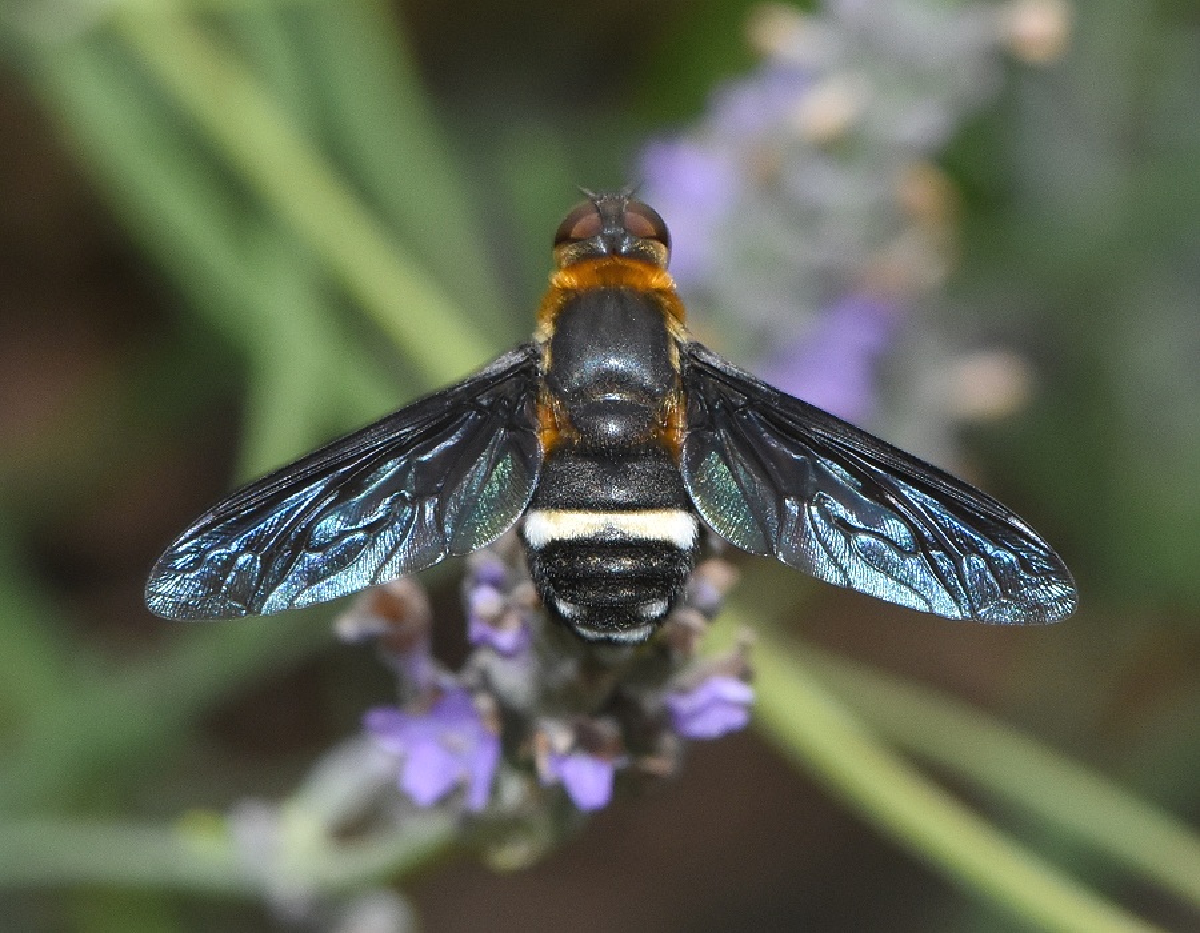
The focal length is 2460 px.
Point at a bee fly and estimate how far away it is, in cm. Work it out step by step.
Location: (612, 480)
Opposite edges: (199, 520), (1059, 560)
Size in the image = sqrt((1059 - 199)^2 + (560 - 520)^2) = 861 px
True size ≈ 2.4 cm
Distance = focal length * true size / size in the image = 2460 * 2.4 / 861 = 6.9 cm
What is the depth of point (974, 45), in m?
0.10
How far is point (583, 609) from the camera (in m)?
0.07
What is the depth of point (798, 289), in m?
0.10
